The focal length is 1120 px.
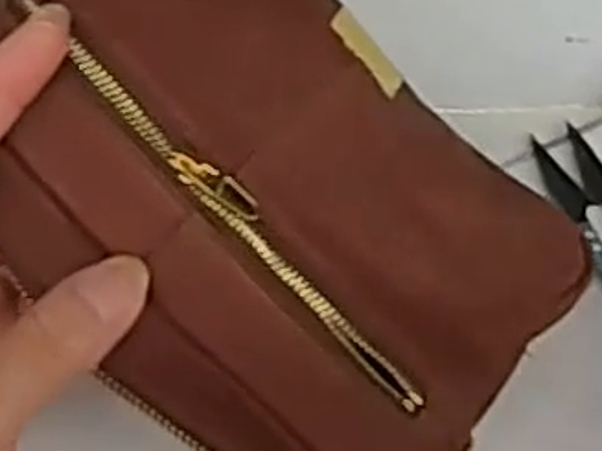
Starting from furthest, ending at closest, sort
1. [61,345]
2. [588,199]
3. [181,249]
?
[588,199] → [181,249] → [61,345]

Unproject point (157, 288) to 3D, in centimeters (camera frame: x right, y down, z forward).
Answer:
(-3.7, 1.6, 28.8)

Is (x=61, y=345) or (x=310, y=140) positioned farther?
(x=310, y=140)

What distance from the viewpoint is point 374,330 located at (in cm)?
30.2

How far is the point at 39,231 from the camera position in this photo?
0.284 m

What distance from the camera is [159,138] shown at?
0.290 metres

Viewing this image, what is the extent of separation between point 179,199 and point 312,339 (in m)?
0.050

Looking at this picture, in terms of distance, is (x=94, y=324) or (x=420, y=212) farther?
(x=420, y=212)

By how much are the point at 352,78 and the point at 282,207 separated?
0.138 ft

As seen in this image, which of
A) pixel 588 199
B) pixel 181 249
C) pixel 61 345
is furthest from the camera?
pixel 588 199

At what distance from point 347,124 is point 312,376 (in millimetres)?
68

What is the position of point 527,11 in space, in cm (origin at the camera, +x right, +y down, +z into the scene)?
(8.3, -7.9, 42.5)

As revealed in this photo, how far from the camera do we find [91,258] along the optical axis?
0.286 m

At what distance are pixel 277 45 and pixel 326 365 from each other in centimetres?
8.6

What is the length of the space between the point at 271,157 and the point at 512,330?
0.084 m

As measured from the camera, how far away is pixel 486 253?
1.044 ft

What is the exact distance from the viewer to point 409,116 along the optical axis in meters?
0.318

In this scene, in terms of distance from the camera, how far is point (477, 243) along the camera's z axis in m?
0.318

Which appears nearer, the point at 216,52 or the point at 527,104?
the point at 216,52

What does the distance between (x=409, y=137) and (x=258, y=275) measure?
0.060m

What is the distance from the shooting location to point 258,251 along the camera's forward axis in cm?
29.2

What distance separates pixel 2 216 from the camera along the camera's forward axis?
284 millimetres

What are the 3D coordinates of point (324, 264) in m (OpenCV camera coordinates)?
(0.006, 0.010, 0.300)
